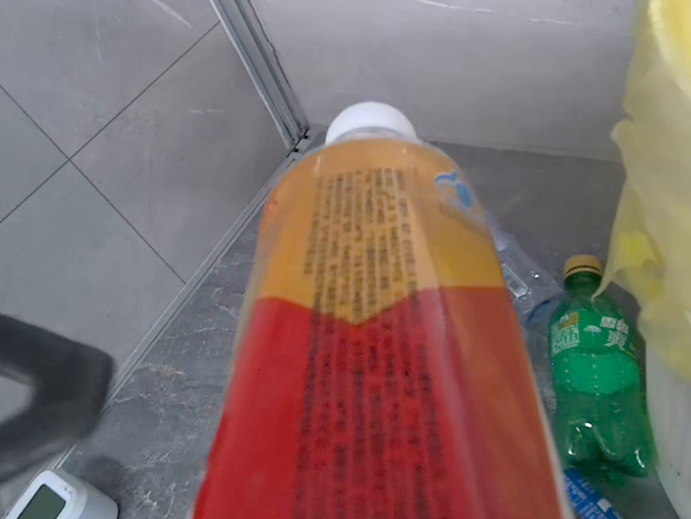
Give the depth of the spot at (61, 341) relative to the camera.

It's 10.9 centimetres away.

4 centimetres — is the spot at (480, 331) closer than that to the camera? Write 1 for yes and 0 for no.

0

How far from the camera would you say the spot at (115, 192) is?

60.6 centimetres or so.

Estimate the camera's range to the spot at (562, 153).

Approximately 52.1 centimetres.

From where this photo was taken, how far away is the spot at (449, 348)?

Around 6.9 centimetres.

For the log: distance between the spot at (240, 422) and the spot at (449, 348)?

3.0 centimetres

